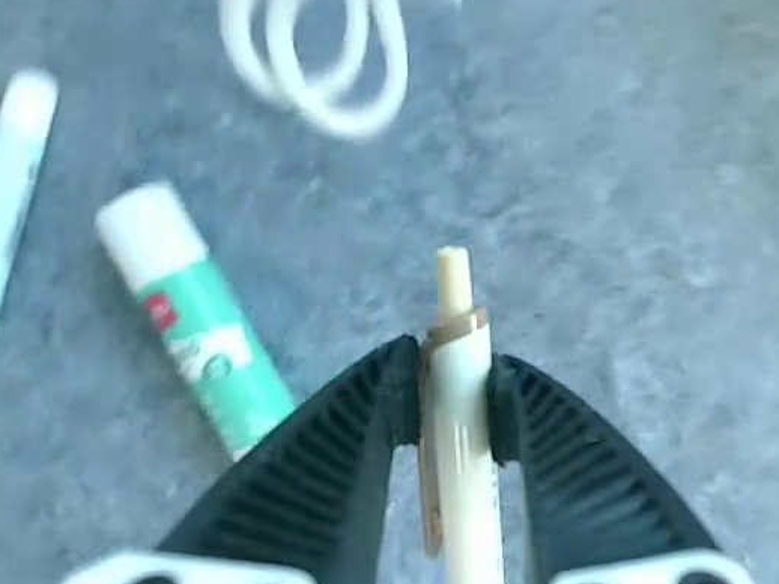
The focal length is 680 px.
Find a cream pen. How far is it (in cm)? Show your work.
Position in the image: (462, 437)
Edge pixels: (421, 423), (487, 419)
Apparent size = √((487 − 421)² + (423 − 419)²) = 66 px
Actual size ≈ 1.2 cm
Depth = focal length × actual size ÷ apparent size = 680 × 1.2 ÷ 66 = 12.4 cm
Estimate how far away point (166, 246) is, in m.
0.172
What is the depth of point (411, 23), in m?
0.206
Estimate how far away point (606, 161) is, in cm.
21.5
